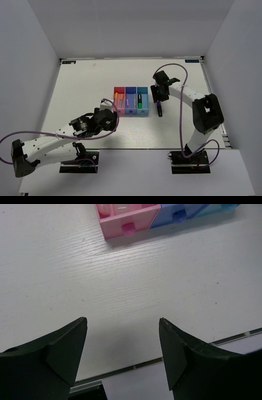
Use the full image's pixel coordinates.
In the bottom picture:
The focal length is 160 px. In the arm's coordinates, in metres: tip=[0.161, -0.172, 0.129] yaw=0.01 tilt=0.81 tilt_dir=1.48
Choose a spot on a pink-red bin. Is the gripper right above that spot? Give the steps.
Pink-red bin: at (126, 220)
Going straight down, the gripper lands at: (117, 308)
Gap right in the picture ≈ 0.010 m
Gap up in the picture ≈ 0.116 m
Picture right, in the arm's axes = (cos(yaw), sin(yaw)) = (cos(0.01), sin(0.01)) = (1.000, 0.010)
Picture up, in the arm's axes = (-sin(yaw), cos(yaw)) = (-0.010, 1.000)
Move = gap right × picture right + gap up × picture up = 0.010 × (1.000, 0.010) + 0.116 × (-0.010, 1.000) = (0.009, 0.116) m
Goal = tip + move = (0.161, -0.172) + (0.009, 0.116) = (0.170, -0.056) m
Distance to move = √(0.009² + 0.116²) = 0.116 m
Lined up (within 0.02 m)? 0.116 ≥ 0.02, so no
